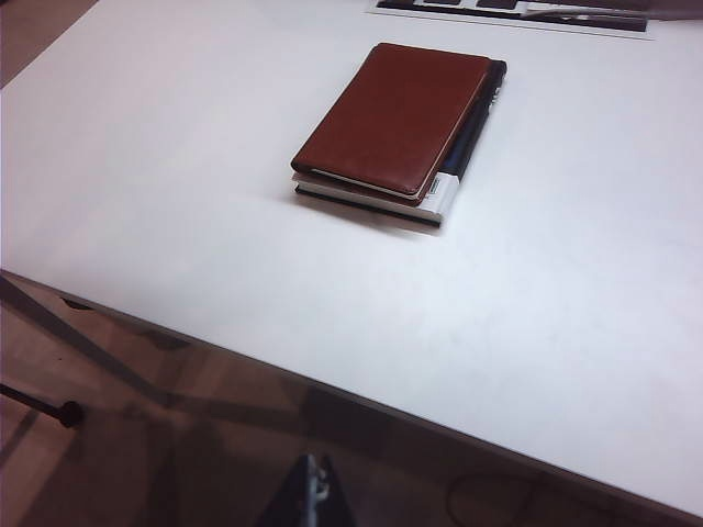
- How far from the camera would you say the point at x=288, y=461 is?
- Approx. 45.3 in.
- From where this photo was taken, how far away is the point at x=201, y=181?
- Approx. 24.0 in.
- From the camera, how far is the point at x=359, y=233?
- Approx. 20.9 in.
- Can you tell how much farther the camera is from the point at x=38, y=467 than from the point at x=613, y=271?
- Approx. 30.1 in.
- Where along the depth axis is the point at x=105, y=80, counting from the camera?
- Approx. 29.8 in.
